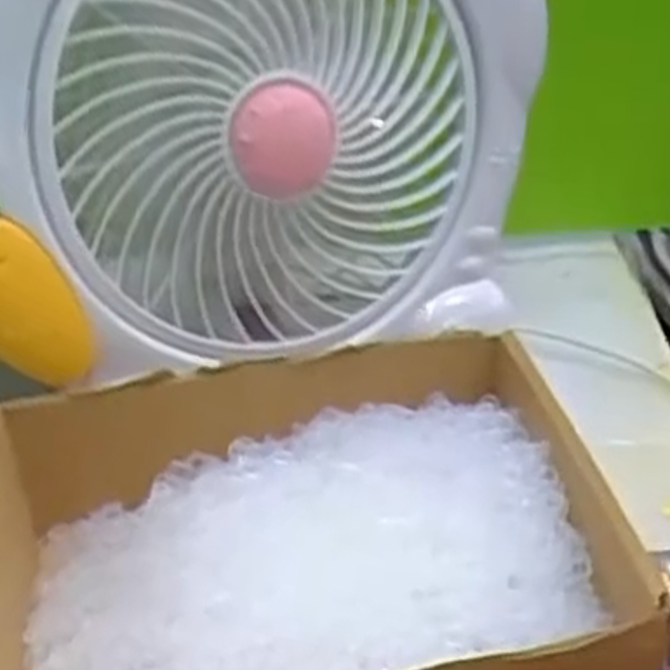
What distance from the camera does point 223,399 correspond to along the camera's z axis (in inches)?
18.26

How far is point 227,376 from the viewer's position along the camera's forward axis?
459 millimetres

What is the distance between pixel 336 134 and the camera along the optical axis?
0.487 metres

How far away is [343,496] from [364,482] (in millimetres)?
11

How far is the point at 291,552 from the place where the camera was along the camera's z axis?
15.17 inches

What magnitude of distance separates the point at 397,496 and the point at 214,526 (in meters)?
0.064

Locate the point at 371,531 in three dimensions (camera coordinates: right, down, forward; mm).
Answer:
(12, 67, 395)

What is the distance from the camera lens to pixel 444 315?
54.7cm

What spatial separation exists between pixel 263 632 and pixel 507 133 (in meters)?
0.268

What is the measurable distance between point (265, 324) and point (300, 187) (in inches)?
2.51

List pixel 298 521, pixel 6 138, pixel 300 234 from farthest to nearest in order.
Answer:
pixel 300 234, pixel 6 138, pixel 298 521

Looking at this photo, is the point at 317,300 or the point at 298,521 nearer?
the point at 298,521

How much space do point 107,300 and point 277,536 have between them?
5.54 inches

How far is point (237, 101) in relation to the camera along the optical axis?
0.468 meters

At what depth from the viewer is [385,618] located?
14.43 inches

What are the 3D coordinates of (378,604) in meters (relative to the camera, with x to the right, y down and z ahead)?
(0.014, 0.087, 0.371)

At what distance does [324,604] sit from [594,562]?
0.095 meters

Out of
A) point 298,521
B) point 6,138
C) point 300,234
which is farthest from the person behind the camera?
point 300,234

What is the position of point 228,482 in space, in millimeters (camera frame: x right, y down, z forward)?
(-38, 54, 427)

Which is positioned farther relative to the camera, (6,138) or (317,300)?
(317,300)

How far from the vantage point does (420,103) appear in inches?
20.73

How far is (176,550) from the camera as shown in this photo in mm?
403

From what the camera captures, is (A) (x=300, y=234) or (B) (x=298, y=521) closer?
(B) (x=298, y=521)
